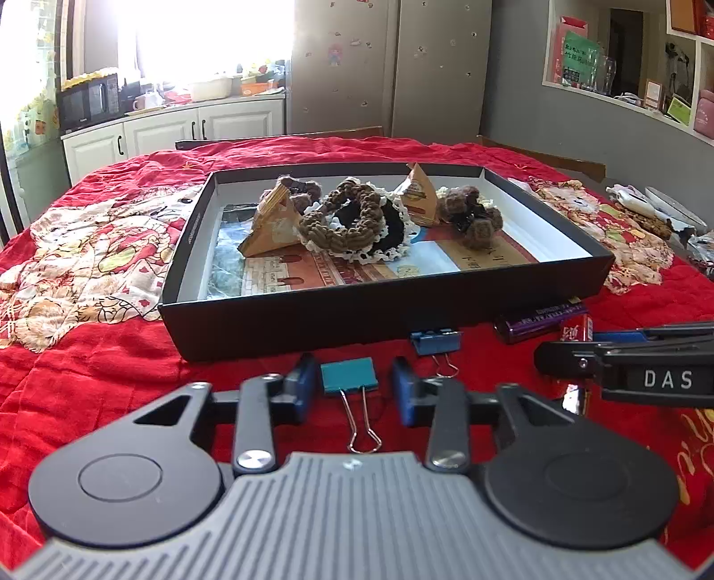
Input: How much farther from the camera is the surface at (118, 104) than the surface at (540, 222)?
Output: 94.8cm
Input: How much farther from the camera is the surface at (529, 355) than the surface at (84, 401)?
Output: 4.9cm
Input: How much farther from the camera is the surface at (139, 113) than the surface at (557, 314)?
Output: 111.2cm
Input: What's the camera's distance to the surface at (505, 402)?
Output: 8.2cm
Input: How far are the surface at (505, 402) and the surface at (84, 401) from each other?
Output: 19.7cm
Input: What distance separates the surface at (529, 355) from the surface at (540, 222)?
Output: 17.7cm
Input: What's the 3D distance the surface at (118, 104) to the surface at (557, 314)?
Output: 199.7cm
